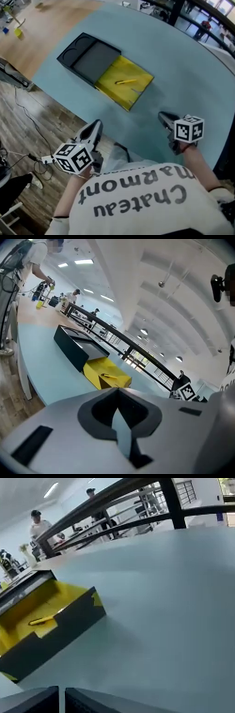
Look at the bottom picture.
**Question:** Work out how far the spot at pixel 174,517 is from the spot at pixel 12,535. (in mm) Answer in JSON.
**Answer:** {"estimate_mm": 5747}

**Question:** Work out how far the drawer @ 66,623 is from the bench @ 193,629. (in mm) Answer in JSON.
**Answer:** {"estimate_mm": 162}

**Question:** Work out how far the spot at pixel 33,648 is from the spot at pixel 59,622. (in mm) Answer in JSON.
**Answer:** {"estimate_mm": 53}

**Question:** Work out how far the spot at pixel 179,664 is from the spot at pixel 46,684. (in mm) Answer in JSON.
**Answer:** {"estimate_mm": 158}

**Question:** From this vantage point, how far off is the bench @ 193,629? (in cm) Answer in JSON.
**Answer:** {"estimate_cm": 16.7}

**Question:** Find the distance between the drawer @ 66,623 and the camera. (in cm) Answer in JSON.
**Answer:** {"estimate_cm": 18.9}

